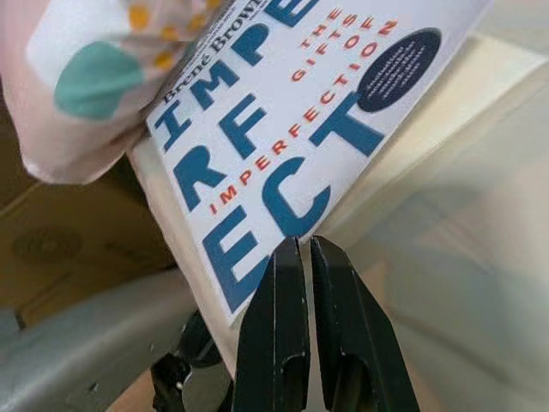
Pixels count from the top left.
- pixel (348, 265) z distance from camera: 0.088 meters
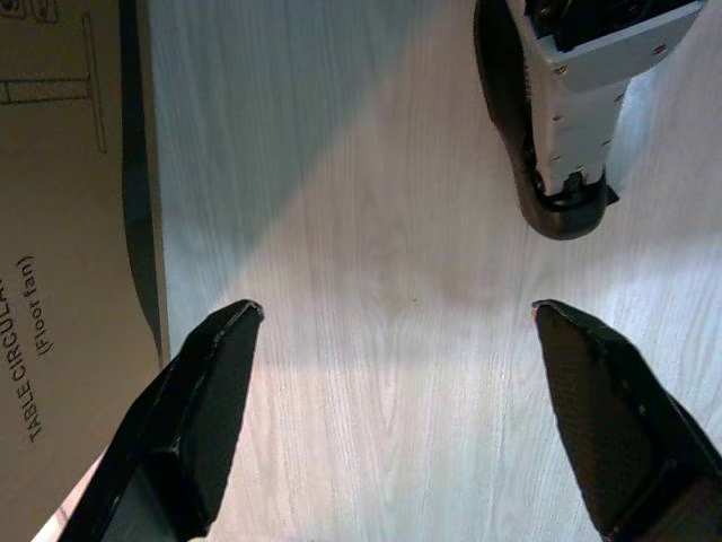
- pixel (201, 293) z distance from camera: 0.439 meters
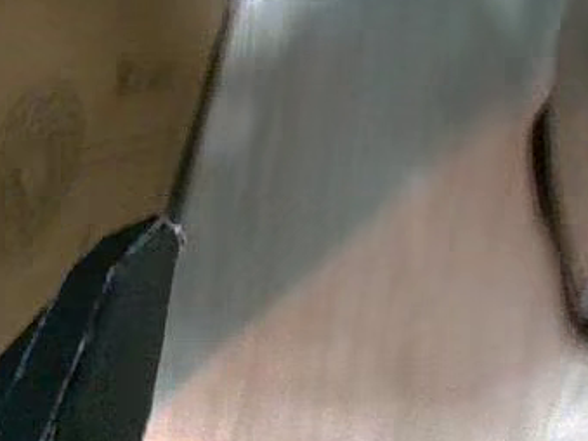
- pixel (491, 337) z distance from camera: 0.560 meters
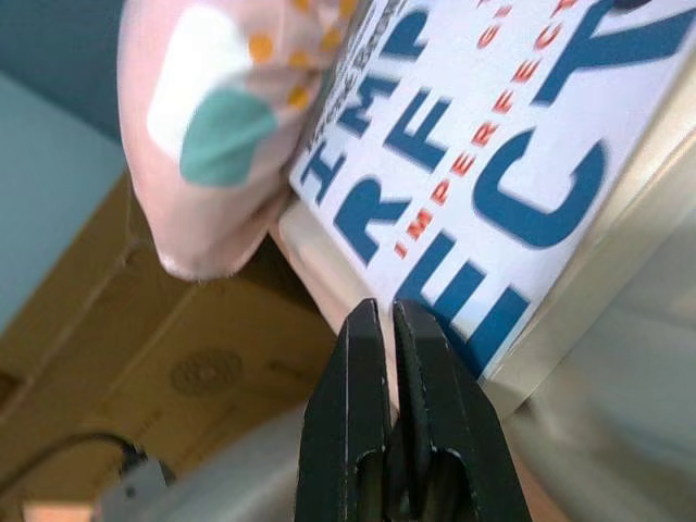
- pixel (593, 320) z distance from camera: 0.091 meters
